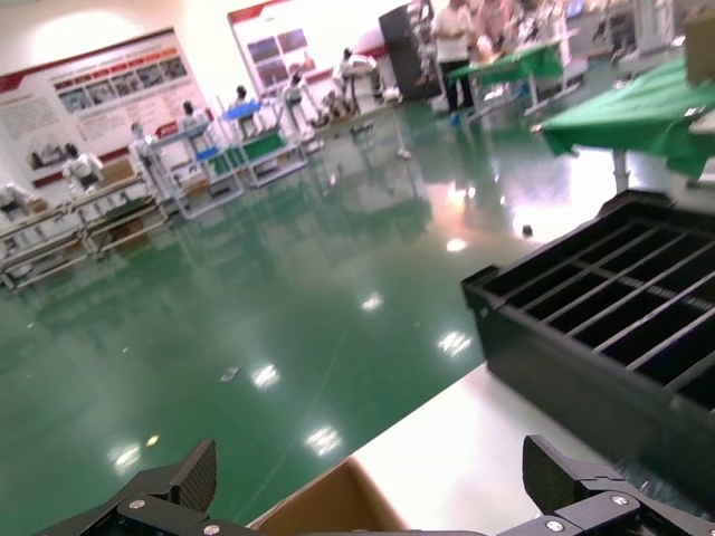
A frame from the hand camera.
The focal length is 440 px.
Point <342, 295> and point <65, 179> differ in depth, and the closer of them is point <342, 295>.
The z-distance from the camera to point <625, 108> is 1.60 m.
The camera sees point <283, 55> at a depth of 6.72 m.
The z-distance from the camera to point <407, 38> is 6.66 m.
